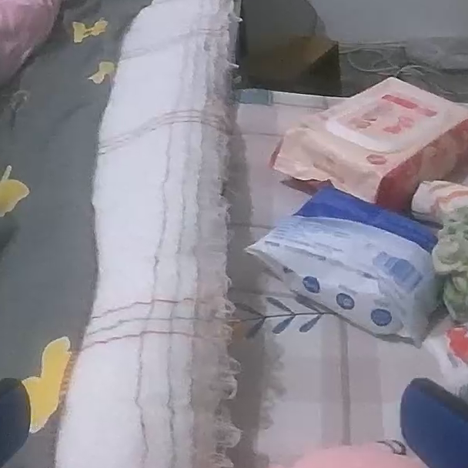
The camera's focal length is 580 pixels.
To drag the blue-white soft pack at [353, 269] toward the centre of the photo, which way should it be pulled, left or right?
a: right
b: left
b: left

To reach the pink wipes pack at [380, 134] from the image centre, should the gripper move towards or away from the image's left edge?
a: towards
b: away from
b: away from

